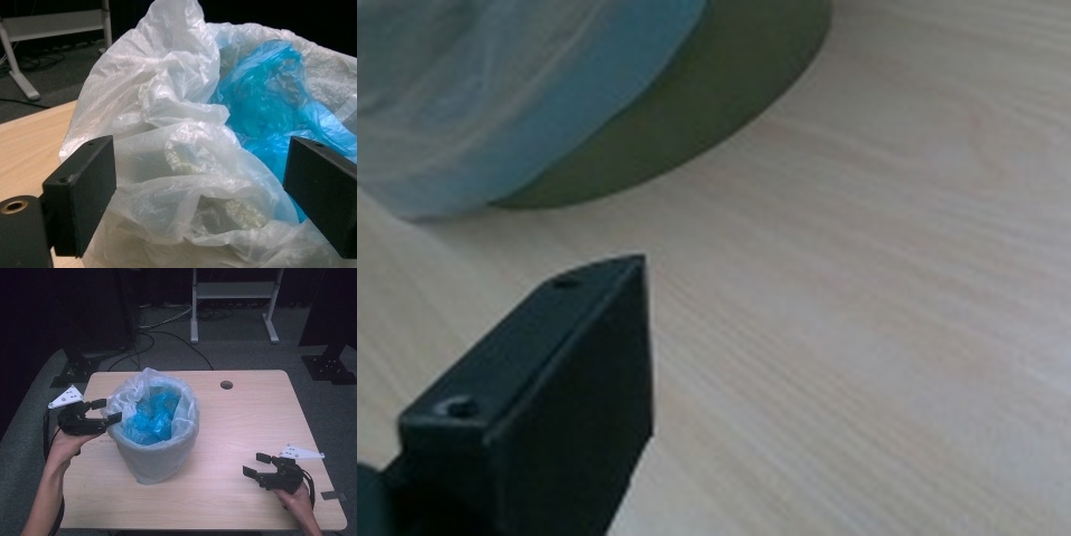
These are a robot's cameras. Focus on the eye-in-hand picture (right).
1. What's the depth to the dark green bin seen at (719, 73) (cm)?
26.8 cm
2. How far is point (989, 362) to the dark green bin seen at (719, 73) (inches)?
5.5 in
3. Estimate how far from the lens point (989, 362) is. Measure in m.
0.172 m
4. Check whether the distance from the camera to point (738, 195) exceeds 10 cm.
yes
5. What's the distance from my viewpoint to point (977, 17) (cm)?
27.0 cm
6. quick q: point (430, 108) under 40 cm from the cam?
yes
